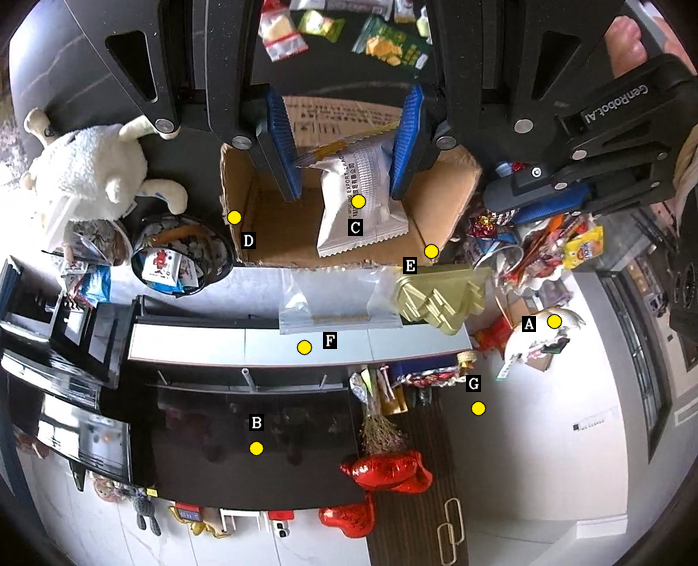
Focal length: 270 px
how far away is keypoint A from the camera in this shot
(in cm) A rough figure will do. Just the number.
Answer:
38
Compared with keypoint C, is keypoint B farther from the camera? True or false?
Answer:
true
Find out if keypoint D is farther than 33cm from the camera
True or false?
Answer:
false
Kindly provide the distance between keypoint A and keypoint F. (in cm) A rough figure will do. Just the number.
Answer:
112
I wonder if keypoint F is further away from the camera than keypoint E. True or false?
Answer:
true
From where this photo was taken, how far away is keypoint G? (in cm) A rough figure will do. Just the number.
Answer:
257
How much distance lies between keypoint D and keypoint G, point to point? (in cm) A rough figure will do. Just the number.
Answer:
335
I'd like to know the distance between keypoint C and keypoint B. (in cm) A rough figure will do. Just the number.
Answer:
153
